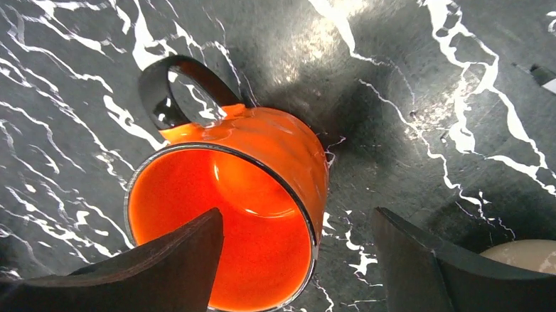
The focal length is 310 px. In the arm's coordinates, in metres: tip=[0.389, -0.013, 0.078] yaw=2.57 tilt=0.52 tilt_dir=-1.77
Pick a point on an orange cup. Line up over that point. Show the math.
Orange cup: pixel (234, 213)
Spot straight below the gripper: (307, 164)
Offset right in the image ≈ -0.044 m
Offset up in the image ≈ -0.027 m
Image right, in the arm's axes = (cos(yaw), sin(yaw)) = (cos(2.57), sin(2.57)) = (-0.841, 0.541)
Image up, in the arm's axes = (-sin(yaw), cos(yaw)) = (-0.541, -0.841)
Move = offset right * image right + offset up * image up = -0.044 * (-0.841, 0.541) + (-0.027) * (-0.541, -0.841) = (0.052, -0.001) m
New position = tip + move = (0.389, -0.013) + (0.052, -0.001) = (0.441, -0.014) m
Distance to move = sqrt(0.052^2 + (-0.001)^2) = 0.052 m
Lined up before moving (within 0.02 m)? 0.052 >= 0.02, so no
